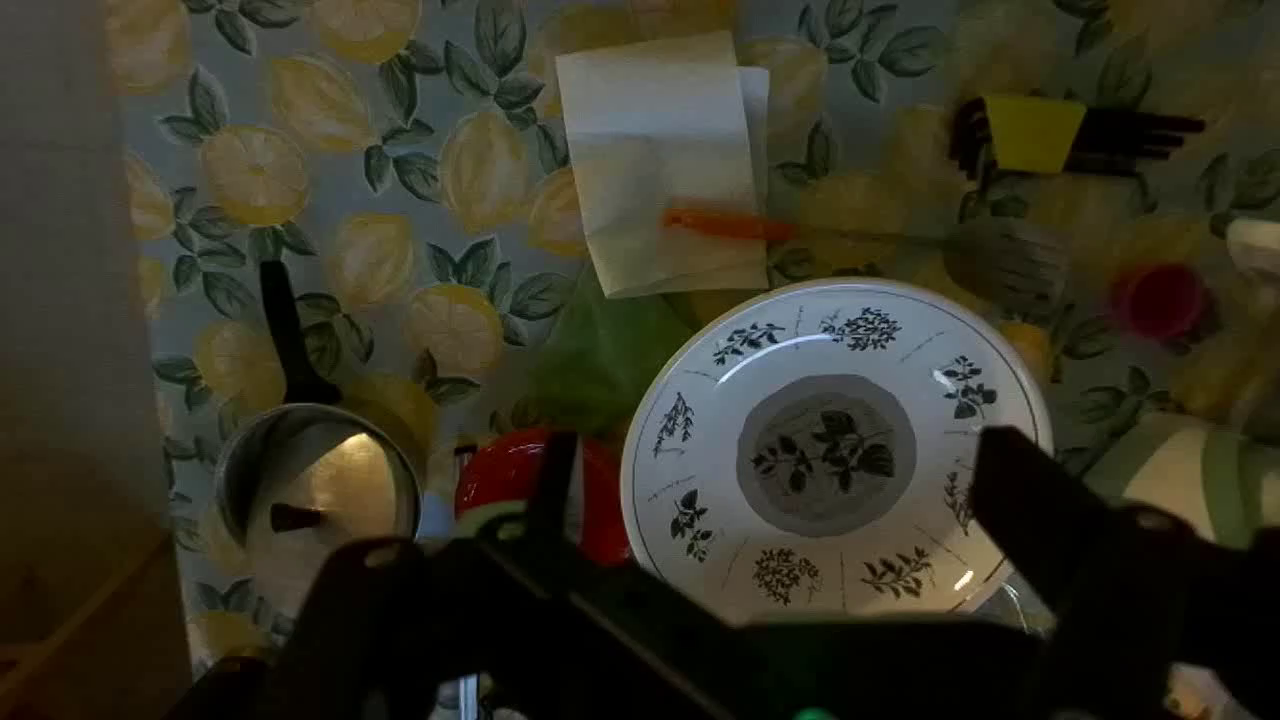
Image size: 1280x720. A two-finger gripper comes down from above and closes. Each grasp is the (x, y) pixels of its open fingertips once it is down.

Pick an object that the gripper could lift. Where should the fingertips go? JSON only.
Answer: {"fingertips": [[1121, 341], [1176, 249]]}

